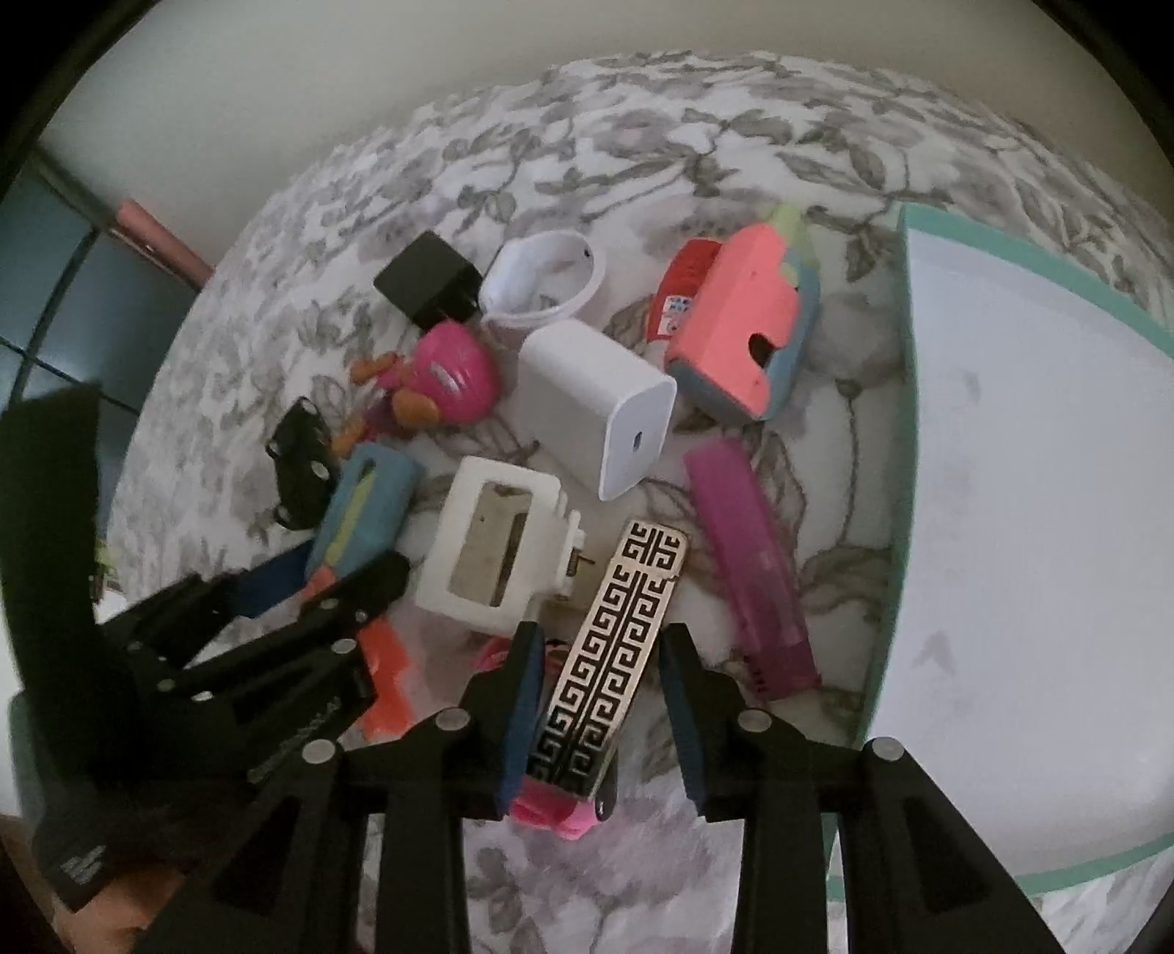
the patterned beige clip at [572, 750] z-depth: 10.2 cm
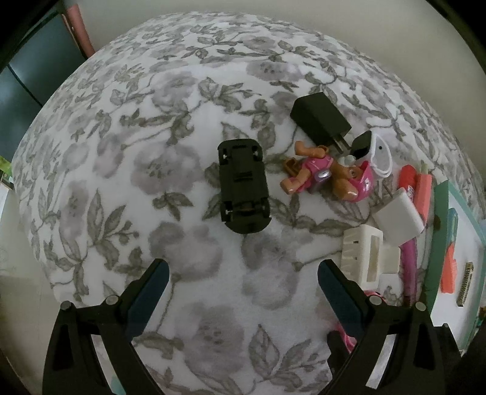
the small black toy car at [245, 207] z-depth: 12.8 cm
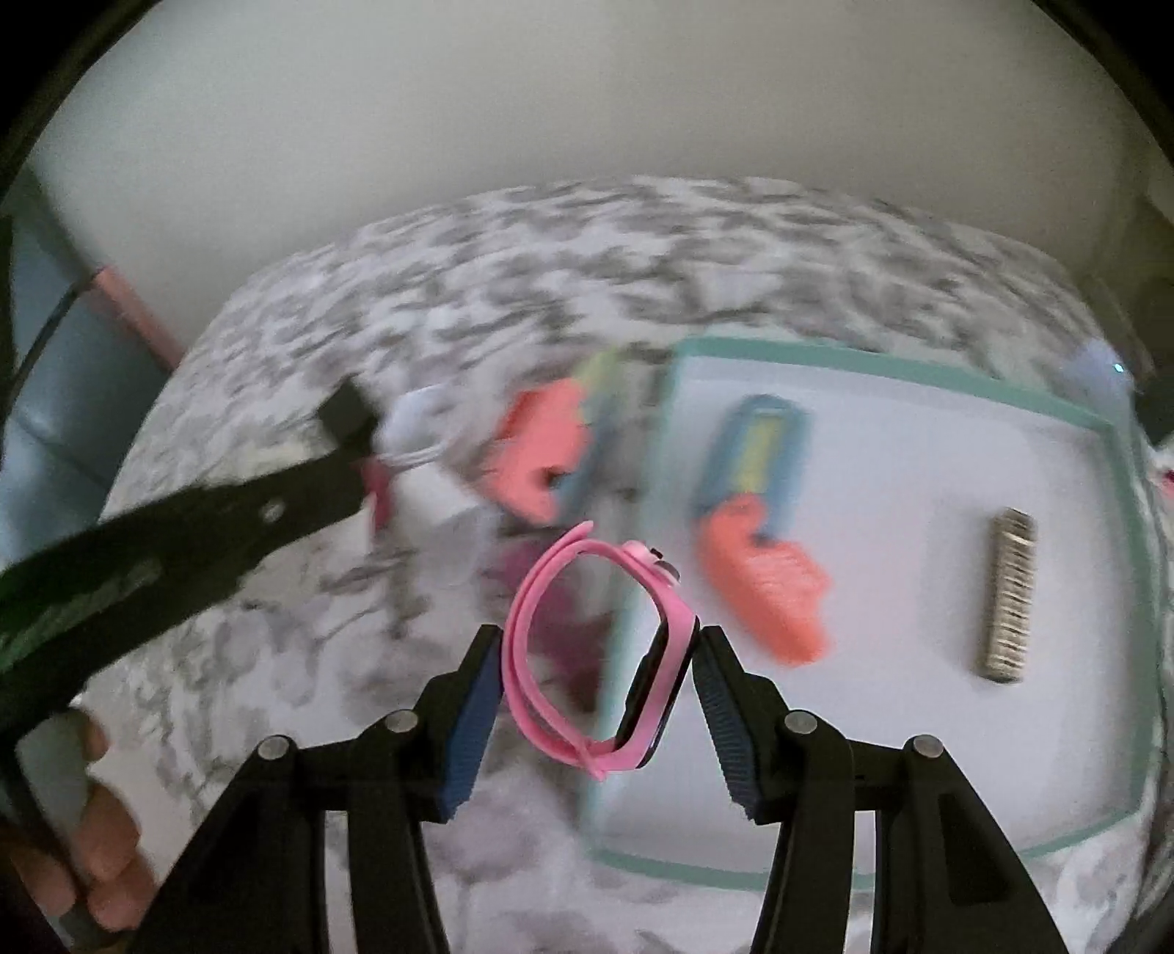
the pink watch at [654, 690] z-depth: 10.4 cm
